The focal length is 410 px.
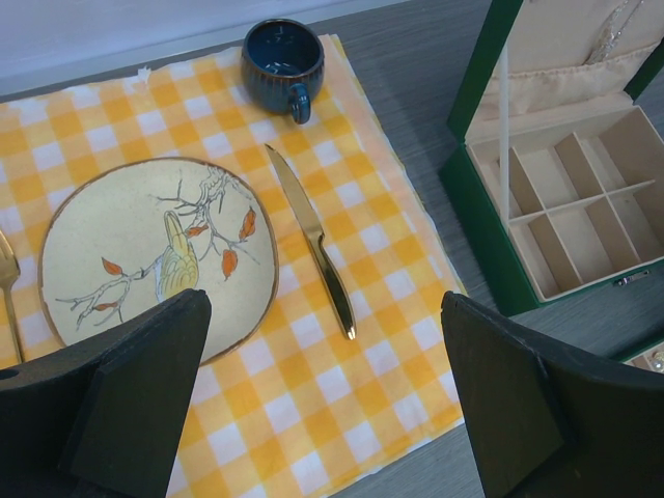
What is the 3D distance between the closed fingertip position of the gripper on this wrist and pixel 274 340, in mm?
225

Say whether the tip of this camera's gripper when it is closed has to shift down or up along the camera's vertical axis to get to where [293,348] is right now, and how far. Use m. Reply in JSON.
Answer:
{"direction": "down", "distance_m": 0.067}

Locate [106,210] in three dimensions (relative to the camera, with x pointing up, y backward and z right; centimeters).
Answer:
(3.7, -36.4, -20.4)

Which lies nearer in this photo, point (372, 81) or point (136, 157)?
point (136, 157)

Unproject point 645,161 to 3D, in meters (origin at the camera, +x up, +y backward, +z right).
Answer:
(0.101, -0.451, 0.350)

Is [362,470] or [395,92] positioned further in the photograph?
[395,92]

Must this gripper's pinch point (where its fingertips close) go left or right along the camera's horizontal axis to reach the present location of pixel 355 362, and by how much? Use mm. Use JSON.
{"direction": "right", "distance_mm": 23}

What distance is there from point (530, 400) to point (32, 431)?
9.1 cm

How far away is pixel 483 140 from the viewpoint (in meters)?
0.399

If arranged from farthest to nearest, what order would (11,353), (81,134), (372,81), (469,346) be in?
(372,81) → (81,134) → (11,353) → (469,346)

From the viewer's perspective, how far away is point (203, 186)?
385 millimetres

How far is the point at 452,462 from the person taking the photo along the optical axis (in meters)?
0.352

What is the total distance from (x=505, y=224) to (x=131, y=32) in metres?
0.443

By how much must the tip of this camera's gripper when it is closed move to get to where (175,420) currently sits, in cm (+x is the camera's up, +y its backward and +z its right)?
(-3.2, 3.0, -4.3)

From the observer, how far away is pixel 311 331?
0.368 m

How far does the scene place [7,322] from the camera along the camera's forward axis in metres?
0.332

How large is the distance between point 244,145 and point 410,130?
0.610 feet

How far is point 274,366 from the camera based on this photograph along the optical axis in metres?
0.353

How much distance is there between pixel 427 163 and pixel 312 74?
0.156 metres

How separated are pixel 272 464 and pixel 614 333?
36.5 cm

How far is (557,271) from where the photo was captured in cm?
41.5

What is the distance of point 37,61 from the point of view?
42.3cm

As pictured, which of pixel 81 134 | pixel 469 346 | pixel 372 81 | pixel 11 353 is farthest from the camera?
pixel 372 81

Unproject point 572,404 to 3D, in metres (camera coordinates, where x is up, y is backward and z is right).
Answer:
(-0.027, -0.071, 0.042)

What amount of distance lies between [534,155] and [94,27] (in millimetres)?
502

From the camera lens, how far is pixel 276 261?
0.365 m

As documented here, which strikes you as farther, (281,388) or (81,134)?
(81,134)
